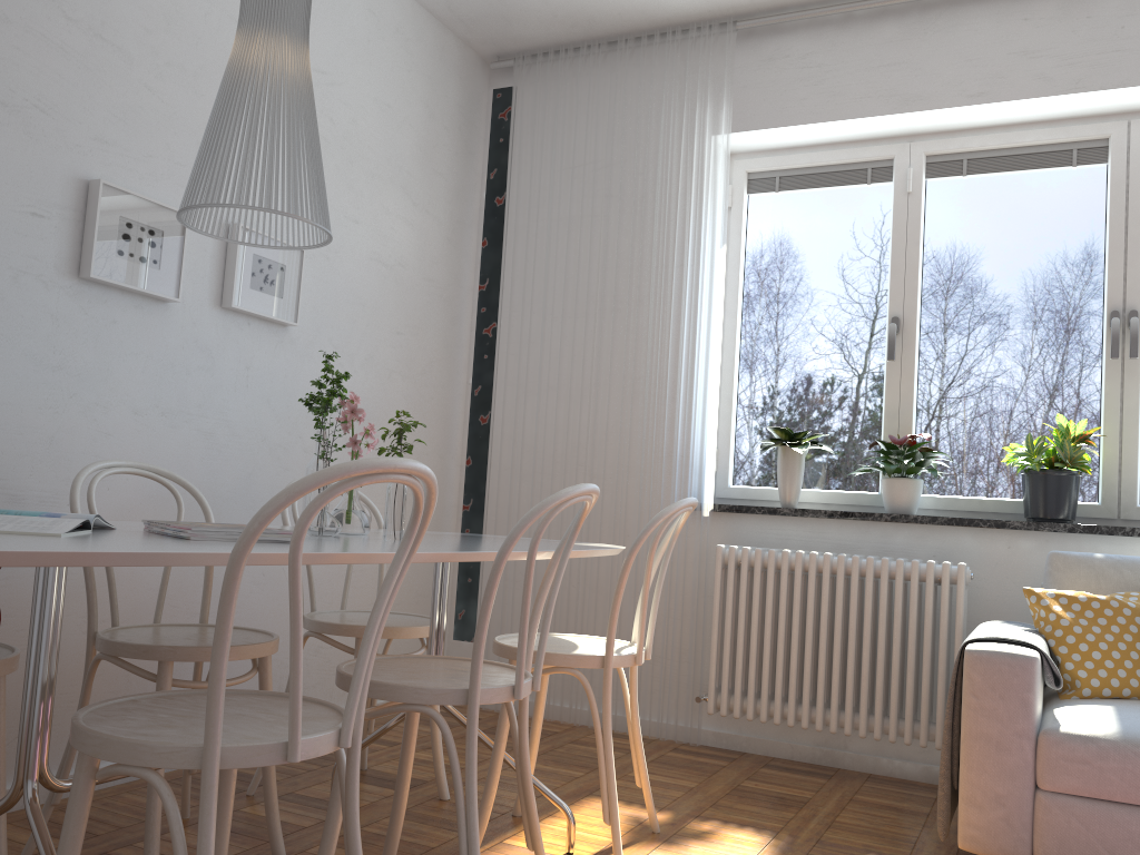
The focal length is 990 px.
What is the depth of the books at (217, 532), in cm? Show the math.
Opposite edges: (144, 528), (291, 535)
True size ≈ 26.6 cm
Apparent size = sqrt((291 - 144)^2 + (535 - 528)^2) = 147 px
Distance from the camera = focal length * true size / apparent size = 990 * 26.6 / 147 = 179.1 cm
